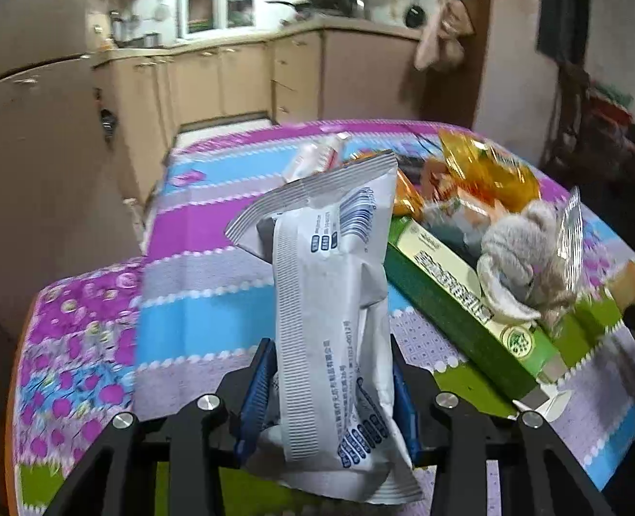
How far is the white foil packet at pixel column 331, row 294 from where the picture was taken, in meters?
0.097
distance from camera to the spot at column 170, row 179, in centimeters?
33.1
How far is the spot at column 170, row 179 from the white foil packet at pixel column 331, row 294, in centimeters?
32.1
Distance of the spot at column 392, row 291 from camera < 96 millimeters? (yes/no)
no
